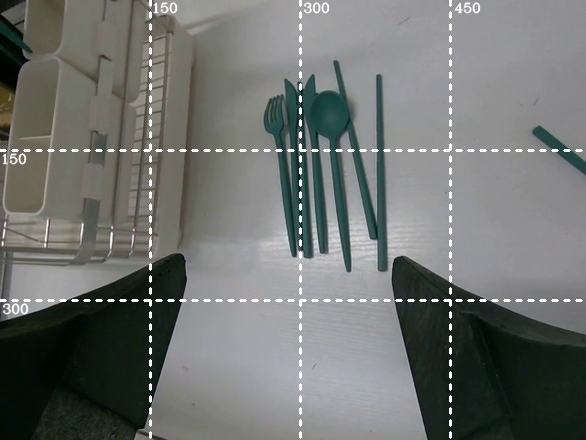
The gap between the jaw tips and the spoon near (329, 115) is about twenty-four centimetres.
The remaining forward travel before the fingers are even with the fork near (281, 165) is twenty-one centimetres.
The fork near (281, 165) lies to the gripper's left.
